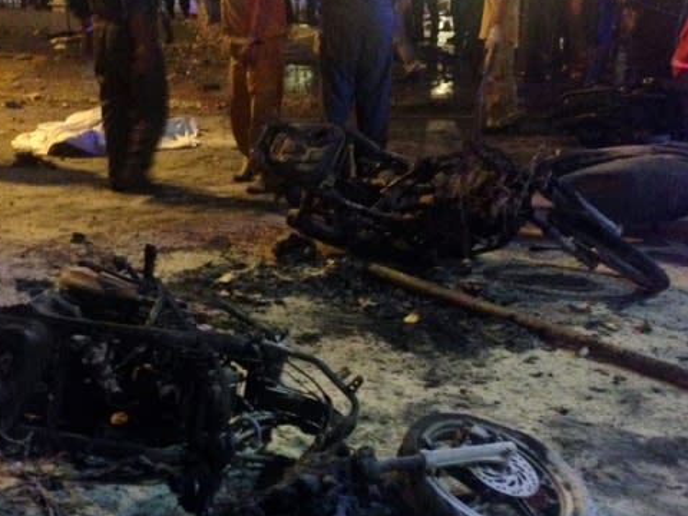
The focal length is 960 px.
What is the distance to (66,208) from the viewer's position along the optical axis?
7.67 m

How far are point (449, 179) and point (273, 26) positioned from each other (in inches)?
115

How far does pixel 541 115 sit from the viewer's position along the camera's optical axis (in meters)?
11.9

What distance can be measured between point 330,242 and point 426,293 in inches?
31.4

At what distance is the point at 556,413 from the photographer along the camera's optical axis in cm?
449

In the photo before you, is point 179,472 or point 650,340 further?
point 650,340

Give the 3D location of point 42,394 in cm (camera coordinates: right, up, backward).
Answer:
(-103, -47, -327)

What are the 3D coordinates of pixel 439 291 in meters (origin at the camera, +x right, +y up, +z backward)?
(0.58, -0.20, -5.81)

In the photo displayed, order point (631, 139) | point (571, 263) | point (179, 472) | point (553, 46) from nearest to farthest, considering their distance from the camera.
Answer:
point (179, 472), point (571, 263), point (631, 139), point (553, 46)

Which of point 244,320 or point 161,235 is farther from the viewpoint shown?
point 161,235

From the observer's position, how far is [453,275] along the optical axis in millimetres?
6319

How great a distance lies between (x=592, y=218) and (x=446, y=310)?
1.18 m

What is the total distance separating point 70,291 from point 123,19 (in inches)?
189

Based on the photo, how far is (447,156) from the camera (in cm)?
610

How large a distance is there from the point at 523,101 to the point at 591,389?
28.2 ft

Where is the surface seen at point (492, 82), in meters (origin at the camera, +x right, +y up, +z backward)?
(1.67, 1.97, -10.96)

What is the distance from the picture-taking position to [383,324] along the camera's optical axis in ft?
18.1

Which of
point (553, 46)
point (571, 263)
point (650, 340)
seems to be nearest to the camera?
point (650, 340)

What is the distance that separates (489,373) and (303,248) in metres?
2.06

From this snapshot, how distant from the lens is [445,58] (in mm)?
16180

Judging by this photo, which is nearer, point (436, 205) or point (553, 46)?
point (436, 205)

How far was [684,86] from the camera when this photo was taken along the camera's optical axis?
31.2 feet

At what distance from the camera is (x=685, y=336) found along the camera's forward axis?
552cm
